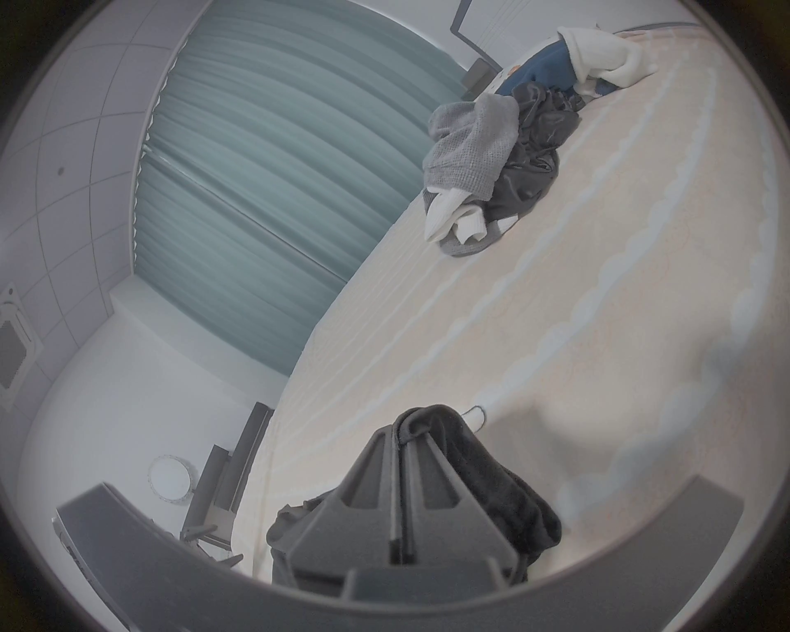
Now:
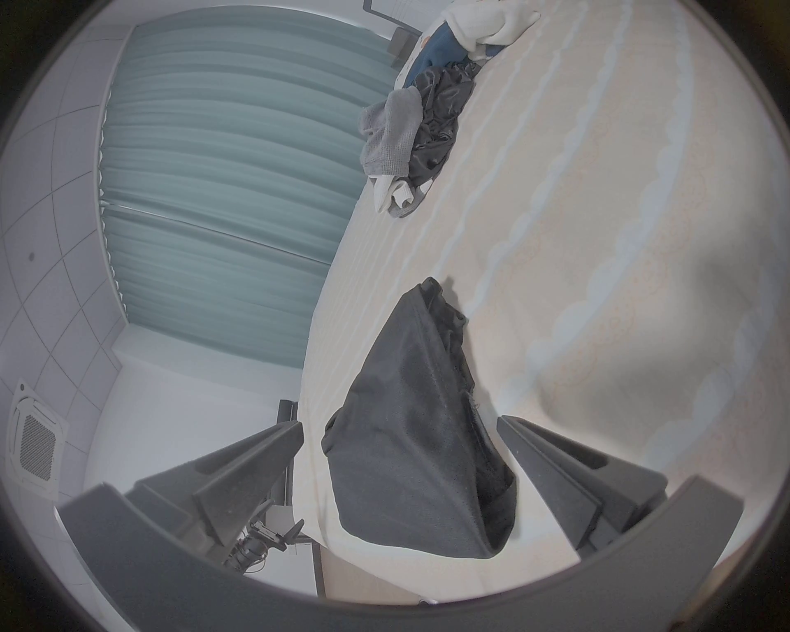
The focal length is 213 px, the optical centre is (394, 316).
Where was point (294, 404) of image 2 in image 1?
[269, 411]
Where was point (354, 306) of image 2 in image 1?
[359, 348]
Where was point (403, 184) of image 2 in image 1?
[476, 211]
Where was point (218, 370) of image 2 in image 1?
[205, 351]
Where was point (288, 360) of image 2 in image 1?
[277, 365]
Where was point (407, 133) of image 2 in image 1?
[501, 143]
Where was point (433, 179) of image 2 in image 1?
[520, 217]
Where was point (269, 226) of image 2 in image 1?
[296, 224]
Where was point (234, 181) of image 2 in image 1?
[274, 169]
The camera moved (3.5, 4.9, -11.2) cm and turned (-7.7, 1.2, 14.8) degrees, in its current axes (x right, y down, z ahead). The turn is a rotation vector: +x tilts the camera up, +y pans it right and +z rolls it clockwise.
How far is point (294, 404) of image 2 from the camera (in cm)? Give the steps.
Same point in image 1: (269, 411)
Lens distortion: too large to triangulate
Depth by eye ≈ 230.0 cm
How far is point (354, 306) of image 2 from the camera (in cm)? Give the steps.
Same point in image 1: (359, 348)
Lens distortion: small
With the camera's turn undone = (359, 348) rotated by (7.7, -1.2, -14.8) degrees = (361, 328)
Shift in y = 328 - 306 = 22 px
Pixels from centre = 328 - 316 = 12 px
Depth = (focal length · move down - pixels from centre · move ahead) / shift = (213 · 4.9 - 12 · (-11.2)) / 22 = (1043.7 - (-134.4)) / 22 = 1178.1 / 22 = 53.5 cm
